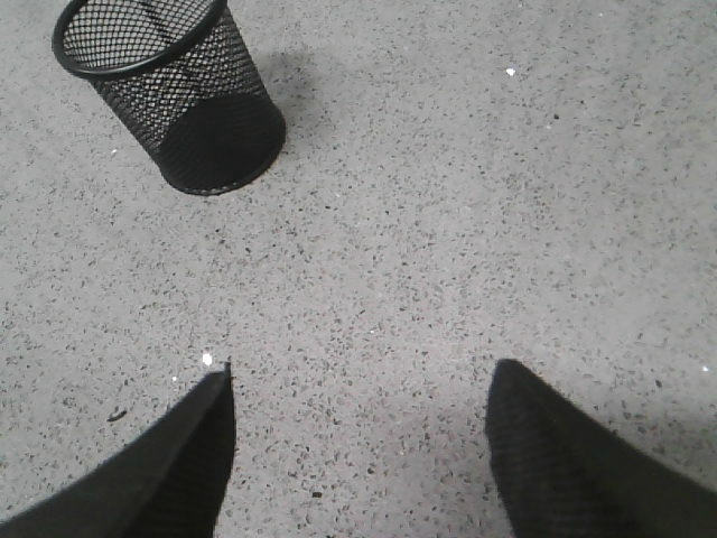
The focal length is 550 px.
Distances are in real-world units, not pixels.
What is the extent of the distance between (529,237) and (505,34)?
149 mm

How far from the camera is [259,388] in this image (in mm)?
256

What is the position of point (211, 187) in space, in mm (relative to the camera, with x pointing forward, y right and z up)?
(319, -88, 40)

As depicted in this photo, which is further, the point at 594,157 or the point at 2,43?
the point at 2,43

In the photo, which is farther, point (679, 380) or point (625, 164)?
point (625, 164)

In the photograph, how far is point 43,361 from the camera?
0.941 ft

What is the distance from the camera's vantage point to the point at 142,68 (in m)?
0.240

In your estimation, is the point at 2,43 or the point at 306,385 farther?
the point at 2,43

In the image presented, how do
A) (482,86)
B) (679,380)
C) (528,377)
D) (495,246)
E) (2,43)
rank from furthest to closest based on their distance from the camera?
(2,43) > (482,86) > (495,246) > (679,380) > (528,377)

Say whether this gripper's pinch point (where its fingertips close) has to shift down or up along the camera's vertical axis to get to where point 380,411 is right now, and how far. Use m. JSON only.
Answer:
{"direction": "down", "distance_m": 0.035}

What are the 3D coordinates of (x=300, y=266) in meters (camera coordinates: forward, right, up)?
(0.286, -0.032, -0.005)

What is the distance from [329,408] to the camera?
0.244 meters

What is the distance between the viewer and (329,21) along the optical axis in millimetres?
385

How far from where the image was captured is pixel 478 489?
216 mm

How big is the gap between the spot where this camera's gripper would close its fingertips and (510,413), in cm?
3.2

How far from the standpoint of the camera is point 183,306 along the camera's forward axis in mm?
287

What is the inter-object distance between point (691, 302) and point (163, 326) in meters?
0.248

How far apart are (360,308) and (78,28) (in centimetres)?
19.9

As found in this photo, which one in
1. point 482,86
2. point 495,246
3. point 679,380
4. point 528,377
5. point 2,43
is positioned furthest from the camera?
point 2,43

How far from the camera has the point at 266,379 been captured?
0.257m

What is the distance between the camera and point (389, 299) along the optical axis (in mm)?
265

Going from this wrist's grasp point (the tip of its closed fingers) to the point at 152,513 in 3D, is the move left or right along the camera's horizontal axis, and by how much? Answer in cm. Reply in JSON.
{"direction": "left", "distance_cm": 2.8}

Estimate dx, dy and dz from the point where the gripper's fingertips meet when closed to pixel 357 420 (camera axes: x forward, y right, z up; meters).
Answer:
(0.121, -0.003, -0.039)

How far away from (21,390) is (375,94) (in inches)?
9.99

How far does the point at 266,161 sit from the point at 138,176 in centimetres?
8.5

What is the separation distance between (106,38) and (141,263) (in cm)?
11.9

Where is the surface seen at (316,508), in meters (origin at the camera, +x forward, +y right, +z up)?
(0.224, -0.019, -0.102)
